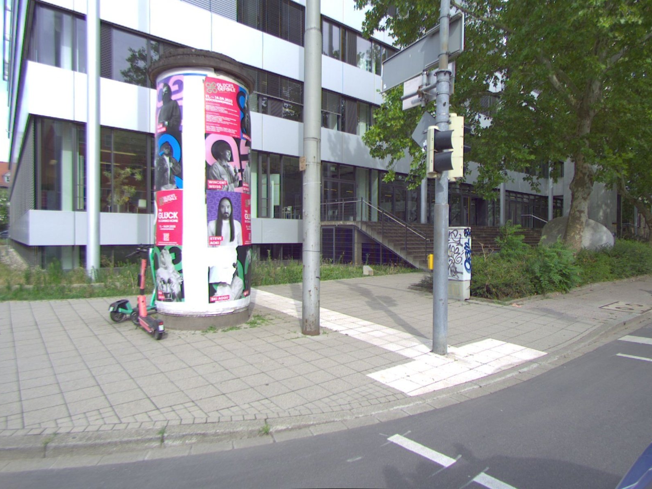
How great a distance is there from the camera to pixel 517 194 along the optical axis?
3523 centimetres

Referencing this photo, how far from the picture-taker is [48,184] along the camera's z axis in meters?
21.3

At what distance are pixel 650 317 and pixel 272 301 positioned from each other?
25.1ft

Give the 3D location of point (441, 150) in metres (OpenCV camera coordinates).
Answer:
(1.48, -1.17, 5.13)

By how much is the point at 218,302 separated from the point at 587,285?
1021cm

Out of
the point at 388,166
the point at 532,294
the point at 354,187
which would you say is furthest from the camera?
the point at 354,187

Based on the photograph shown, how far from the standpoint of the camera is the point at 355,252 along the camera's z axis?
18509 mm

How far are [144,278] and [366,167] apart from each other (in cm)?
1930

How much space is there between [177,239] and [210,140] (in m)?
1.52

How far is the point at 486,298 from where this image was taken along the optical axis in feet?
29.1

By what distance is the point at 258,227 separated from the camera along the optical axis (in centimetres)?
1922

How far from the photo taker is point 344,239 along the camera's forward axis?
2279 cm

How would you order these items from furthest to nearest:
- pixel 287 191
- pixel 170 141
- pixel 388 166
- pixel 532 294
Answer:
pixel 287 191 > pixel 388 166 > pixel 532 294 > pixel 170 141

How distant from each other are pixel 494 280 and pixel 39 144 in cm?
2034

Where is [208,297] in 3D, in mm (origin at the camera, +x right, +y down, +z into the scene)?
(-1781, 771, 6223)

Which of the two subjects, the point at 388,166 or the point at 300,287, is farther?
the point at 388,166

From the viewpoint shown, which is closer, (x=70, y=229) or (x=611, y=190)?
(x=70, y=229)

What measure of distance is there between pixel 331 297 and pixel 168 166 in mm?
4387

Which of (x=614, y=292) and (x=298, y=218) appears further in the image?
(x=298, y=218)

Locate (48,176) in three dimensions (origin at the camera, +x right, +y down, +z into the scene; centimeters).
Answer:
(-1420, -337, 2125)

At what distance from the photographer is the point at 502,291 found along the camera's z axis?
8938 millimetres

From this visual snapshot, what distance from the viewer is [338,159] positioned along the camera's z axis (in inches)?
871

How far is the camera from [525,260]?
33.7 ft
